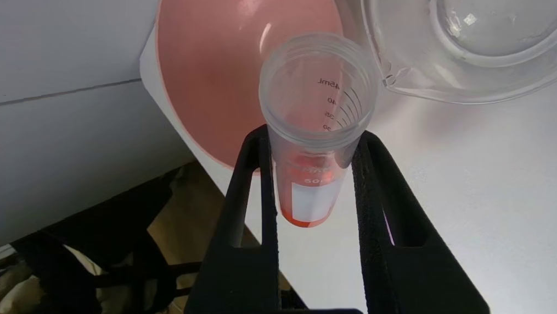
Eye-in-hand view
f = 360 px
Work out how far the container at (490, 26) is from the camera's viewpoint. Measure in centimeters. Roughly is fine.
20 cm
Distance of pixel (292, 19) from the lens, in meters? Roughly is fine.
0.26 m
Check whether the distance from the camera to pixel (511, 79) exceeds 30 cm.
nope
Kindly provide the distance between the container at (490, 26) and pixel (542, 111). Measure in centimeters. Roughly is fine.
6 cm
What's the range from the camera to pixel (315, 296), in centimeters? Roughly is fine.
36 cm
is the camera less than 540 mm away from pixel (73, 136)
yep
